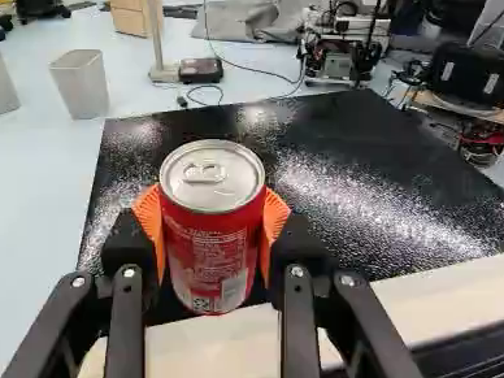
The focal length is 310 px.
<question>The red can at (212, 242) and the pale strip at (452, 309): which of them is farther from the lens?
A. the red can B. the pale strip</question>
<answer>B.</answer>
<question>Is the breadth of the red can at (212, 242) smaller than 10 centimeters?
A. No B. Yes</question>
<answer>B.</answer>
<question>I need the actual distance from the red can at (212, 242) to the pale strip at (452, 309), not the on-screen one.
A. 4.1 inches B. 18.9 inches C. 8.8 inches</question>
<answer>C.</answer>
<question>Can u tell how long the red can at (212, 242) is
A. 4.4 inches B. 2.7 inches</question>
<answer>A.</answer>
